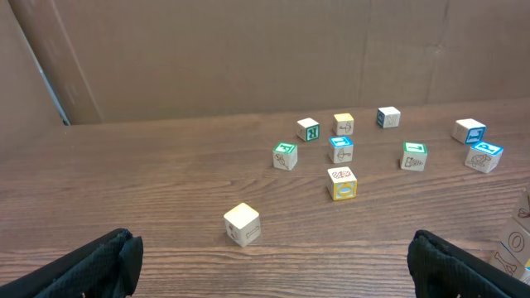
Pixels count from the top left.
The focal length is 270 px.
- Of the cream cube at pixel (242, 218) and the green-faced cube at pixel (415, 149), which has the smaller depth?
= cream cube
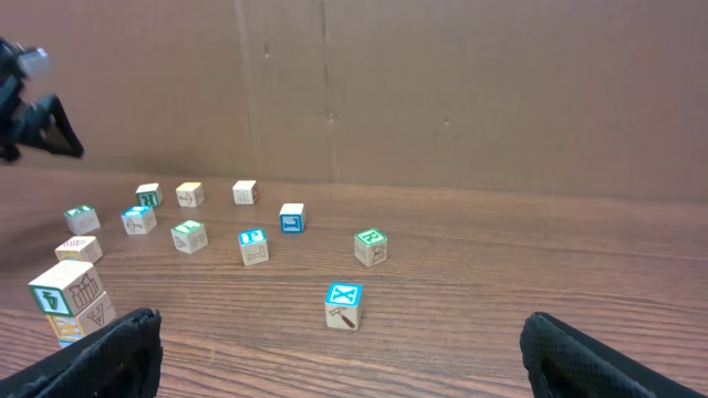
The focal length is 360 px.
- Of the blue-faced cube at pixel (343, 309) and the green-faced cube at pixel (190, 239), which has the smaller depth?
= blue-faced cube
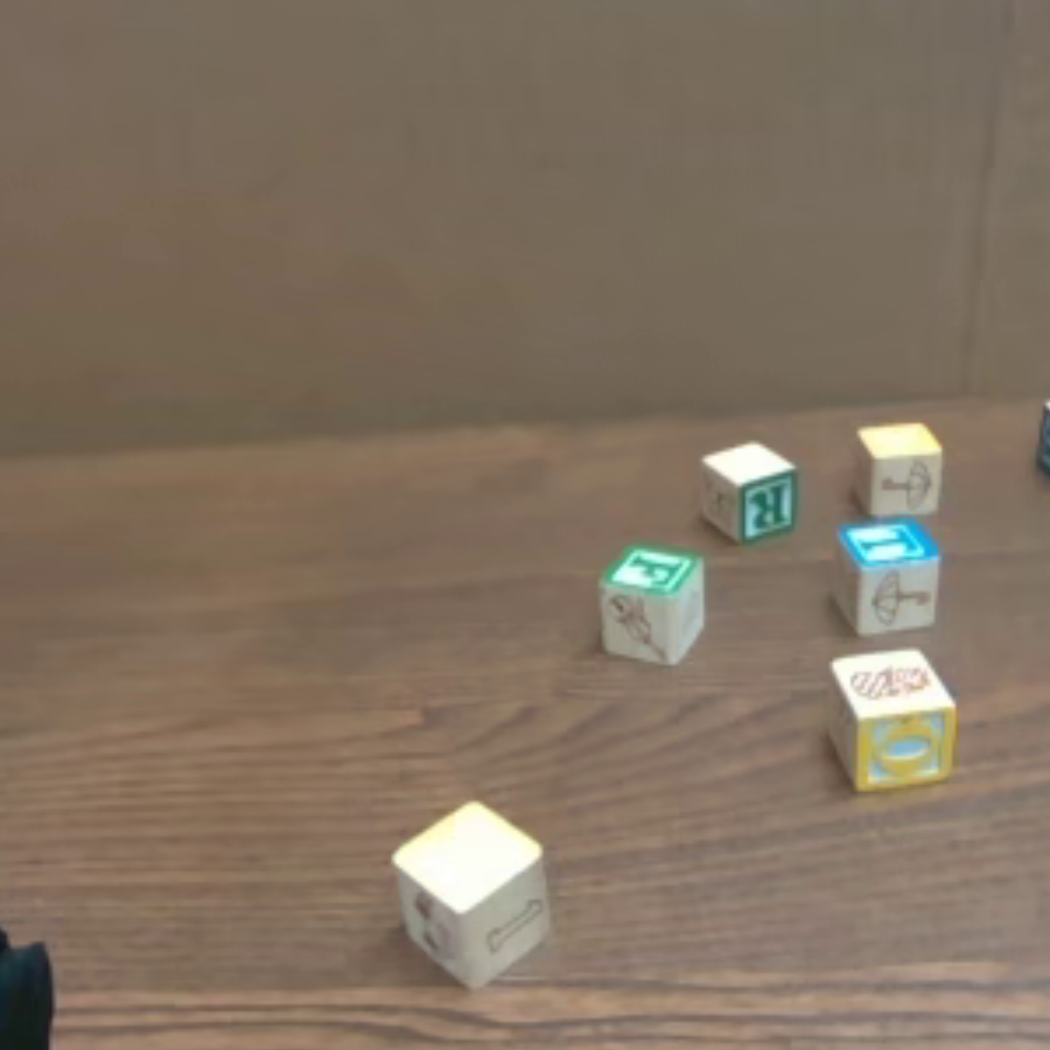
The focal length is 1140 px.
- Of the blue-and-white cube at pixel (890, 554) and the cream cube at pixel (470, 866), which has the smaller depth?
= cream cube
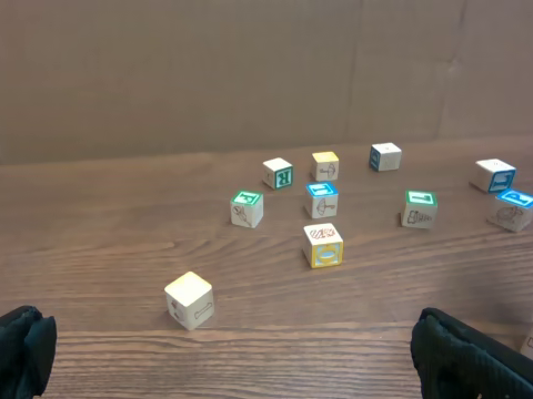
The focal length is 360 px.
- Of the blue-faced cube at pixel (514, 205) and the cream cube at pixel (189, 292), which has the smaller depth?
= cream cube
